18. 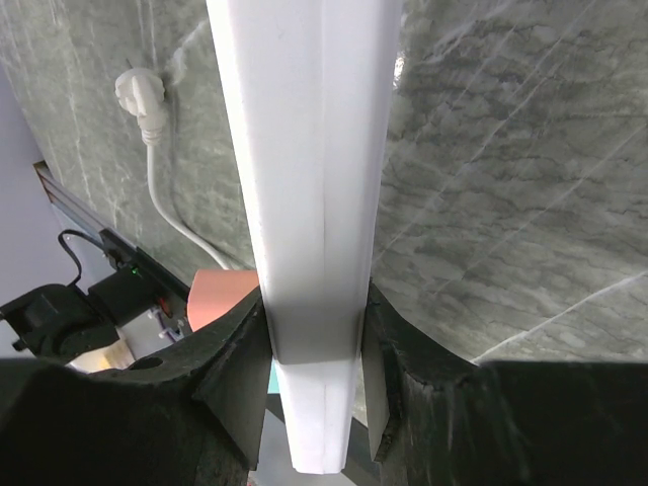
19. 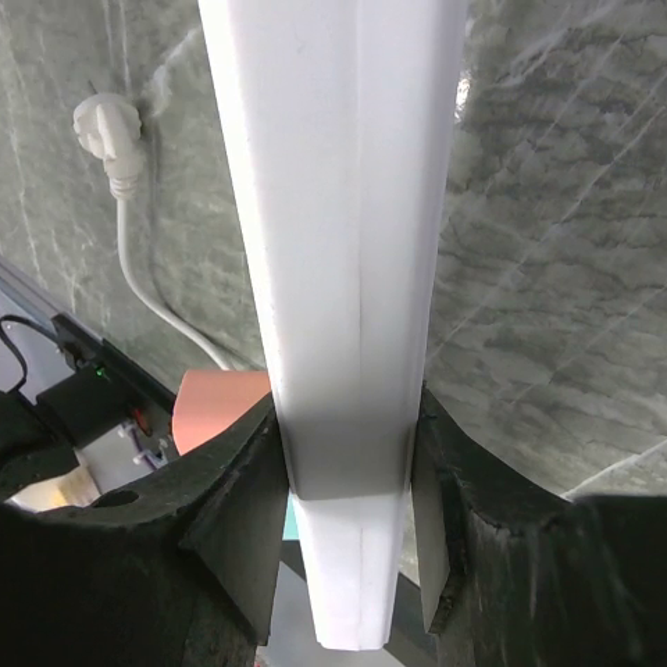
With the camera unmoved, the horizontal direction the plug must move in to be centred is right.
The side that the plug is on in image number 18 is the left.
